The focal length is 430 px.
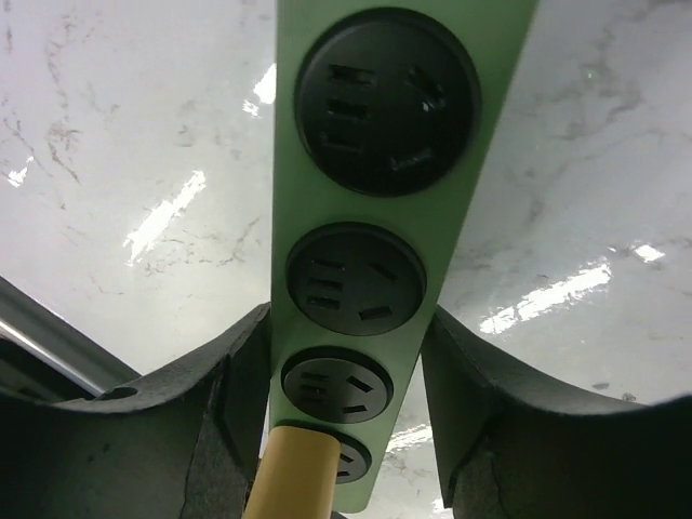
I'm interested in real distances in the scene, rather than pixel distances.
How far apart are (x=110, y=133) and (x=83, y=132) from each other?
0.010 metres

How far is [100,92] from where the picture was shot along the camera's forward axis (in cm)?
12.8

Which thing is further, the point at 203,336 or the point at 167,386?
the point at 203,336

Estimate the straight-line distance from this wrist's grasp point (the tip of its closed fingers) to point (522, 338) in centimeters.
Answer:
6.3

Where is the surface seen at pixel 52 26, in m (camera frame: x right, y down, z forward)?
(-0.085, -0.067, 0.120)

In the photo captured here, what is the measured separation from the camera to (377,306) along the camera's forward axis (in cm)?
10.6

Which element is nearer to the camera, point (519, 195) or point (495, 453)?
point (495, 453)

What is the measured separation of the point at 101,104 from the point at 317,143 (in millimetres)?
90

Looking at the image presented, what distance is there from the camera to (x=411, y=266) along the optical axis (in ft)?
0.321

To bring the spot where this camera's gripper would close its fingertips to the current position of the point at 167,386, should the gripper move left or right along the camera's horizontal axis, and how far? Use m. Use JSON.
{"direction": "left", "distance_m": 0.033}

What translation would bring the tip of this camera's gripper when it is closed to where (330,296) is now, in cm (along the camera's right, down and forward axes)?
(-0.4, -1.0, -4.3)

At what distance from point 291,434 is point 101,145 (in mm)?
115

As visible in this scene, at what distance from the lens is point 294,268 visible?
103mm

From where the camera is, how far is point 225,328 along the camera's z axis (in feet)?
0.589

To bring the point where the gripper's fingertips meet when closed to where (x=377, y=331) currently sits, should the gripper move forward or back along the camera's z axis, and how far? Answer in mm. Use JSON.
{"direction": "back", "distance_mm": 38}

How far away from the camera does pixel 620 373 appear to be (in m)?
0.149

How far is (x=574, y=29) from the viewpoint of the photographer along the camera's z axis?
9.5 centimetres

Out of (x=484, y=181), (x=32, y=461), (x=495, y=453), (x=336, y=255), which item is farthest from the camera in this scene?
(x=484, y=181)

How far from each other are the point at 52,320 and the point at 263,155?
0.153 meters

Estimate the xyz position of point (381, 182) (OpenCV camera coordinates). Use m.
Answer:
(0.006, -0.016, 0.085)

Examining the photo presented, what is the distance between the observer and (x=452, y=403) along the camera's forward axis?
104mm

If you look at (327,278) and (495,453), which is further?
(327,278)

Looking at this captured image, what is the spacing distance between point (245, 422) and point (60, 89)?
4.58 inches

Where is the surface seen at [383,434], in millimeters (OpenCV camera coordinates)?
(11, 59, 145)

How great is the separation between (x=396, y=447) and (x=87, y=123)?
0.186 m

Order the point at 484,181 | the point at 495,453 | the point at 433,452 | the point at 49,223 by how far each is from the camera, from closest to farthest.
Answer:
the point at 495,453 → the point at 484,181 → the point at 49,223 → the point at 433,452

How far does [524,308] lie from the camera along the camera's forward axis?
142 mm
